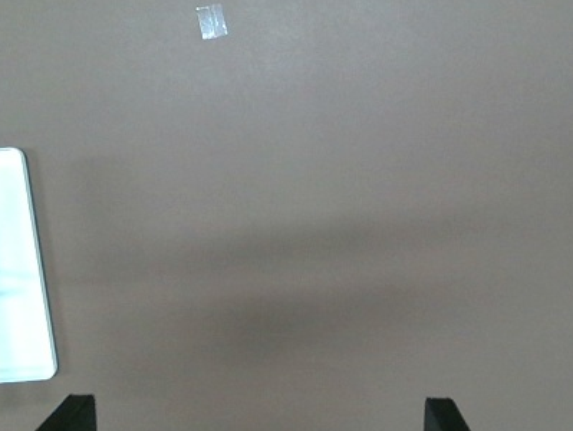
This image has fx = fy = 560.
**What is the depth value of the surface at x=72, y=313 in centimeters?**
It's 57.7 cm away.

**What is the depth value of the surface at x=326, y=362 in centimeters?**
It's 58.5 cm away.

**What is the depth value of the surface at x=141, y=402 in centimeters?**
It's 59.3 cm away.

**What is the depth value of the surface at x=115, y=99 in centimeters?**
It's 54.0 cm away.

**What is the depth value of the surface at x=39, y=369 in centimeters?**
It's 58.1 cm away.

**What is the depth value of the surface at x=264, y=348 in centimeters?**
It's 58.2 cm away.

**Report the point-to-point distance between the surface at x=39, y=369 and the surface at x=141, y=402. Answer in centimeters.**
About 11.0 cm apart.

